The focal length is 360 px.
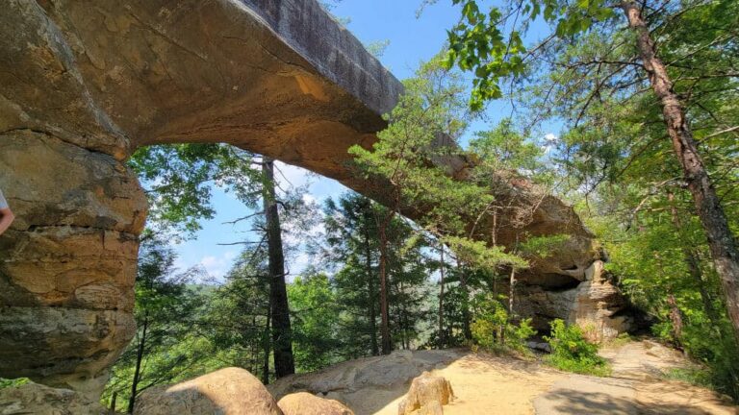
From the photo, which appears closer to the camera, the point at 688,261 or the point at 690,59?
the point at 690,59

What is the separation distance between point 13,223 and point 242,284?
7848 millimetres

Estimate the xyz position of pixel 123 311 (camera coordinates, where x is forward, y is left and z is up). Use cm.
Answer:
(445, 304, -129)

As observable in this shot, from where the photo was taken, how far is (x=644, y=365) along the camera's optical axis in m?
9.10

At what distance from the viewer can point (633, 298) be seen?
12.6 meters

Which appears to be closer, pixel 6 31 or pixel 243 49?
pixel 6 31

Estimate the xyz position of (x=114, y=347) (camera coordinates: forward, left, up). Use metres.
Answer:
(4.32, 3.06, -1.68)

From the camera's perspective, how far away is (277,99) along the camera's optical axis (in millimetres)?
7551

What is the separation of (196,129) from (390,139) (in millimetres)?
4060

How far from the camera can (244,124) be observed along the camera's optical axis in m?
8.07

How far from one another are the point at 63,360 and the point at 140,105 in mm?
3748

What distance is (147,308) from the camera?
8859 millimetres

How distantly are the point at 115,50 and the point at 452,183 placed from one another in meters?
7.28

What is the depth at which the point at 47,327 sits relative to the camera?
12.3ft

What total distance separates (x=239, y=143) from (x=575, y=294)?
42.9 feet

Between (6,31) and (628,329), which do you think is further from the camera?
(628,329)

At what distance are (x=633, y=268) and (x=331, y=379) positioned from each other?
714cm

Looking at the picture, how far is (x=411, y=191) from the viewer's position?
8.77m

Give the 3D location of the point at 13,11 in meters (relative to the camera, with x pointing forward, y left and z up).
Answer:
(3.41, 3.37, 1.87)

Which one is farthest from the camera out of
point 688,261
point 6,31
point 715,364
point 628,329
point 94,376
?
point 628,329

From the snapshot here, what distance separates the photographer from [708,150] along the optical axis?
6.04m

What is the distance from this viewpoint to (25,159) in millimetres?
3750

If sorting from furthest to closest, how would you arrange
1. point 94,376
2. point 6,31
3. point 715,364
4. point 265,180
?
point 265,180, point 715,364, point 94,376, point 6,31
